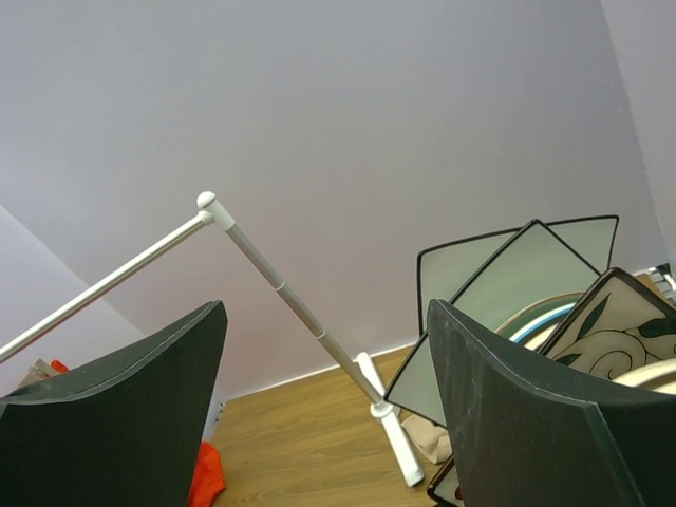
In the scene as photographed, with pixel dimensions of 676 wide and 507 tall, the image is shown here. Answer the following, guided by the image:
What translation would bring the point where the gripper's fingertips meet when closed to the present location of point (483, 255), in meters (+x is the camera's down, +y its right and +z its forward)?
(-0.020, 0.148, 0.265)

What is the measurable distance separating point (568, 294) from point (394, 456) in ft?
1.802

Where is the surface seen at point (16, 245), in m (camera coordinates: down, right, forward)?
(-0.024, -0.747, 0.944)

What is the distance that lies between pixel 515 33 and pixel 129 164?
75.2 cm

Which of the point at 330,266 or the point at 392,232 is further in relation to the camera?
the point at 330,266

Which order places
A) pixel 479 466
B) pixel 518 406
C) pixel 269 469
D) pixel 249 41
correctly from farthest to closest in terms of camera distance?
1. pixel 269 469
2. pixel 249 41
3. pixel 479 466
4. pixel 518 406

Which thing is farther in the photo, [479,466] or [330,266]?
[330,266]

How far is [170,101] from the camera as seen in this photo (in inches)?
30.05

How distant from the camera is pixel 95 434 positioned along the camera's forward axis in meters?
0.072

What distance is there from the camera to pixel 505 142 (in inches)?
28.15

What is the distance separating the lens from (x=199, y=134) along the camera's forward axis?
791 millimetres

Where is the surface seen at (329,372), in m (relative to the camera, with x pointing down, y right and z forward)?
(0.302, -0.031, 1.077)

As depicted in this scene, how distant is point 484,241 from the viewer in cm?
41.0

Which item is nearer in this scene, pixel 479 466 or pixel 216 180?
pixel 479 466

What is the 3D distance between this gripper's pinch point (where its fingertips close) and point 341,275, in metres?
0.774

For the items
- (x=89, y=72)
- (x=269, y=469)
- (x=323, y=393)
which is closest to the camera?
(x=89, y=72)

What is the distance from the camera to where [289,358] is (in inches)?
43.04

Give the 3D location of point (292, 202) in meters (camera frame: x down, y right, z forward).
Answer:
(-0.108, -0.099, 0.842)

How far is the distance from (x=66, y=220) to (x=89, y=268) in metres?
0.137

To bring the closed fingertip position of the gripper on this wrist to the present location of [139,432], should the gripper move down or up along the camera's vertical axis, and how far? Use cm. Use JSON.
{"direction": "down", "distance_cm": 1.8}

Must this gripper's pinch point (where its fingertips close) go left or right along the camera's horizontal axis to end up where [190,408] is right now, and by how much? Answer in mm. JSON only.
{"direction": "left", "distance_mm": 36}

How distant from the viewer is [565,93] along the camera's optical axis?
0.659 metres

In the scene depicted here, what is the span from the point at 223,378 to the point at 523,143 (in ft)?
3.175

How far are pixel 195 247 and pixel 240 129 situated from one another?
309 millimetres

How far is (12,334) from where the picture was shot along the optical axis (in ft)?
2.846

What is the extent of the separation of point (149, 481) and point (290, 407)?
40.01 inches

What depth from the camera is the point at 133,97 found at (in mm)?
769
